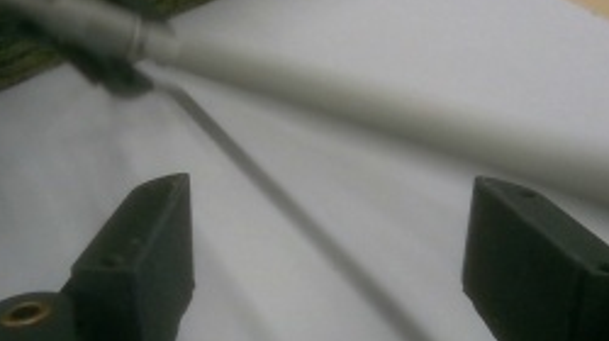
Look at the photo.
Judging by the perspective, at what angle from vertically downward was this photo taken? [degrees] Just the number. 41
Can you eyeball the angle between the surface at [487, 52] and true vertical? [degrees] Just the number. 90
